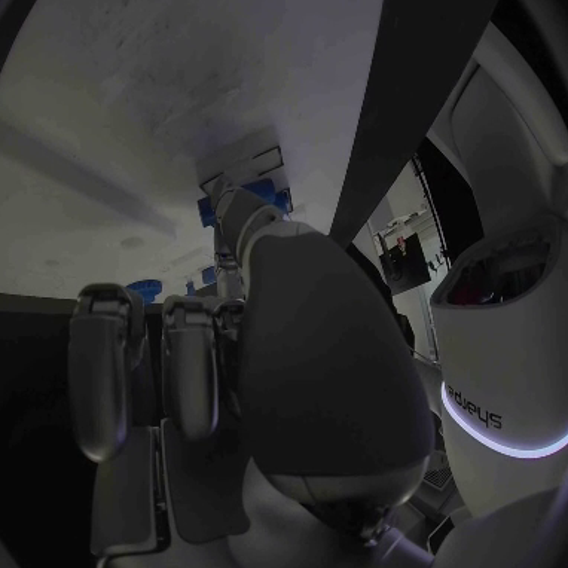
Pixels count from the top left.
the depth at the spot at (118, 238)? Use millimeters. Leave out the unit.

127

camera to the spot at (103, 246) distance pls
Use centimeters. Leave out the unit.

12.3

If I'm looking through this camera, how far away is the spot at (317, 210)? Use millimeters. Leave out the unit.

260

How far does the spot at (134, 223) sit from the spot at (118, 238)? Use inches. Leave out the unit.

0.9

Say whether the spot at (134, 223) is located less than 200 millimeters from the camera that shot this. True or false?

true

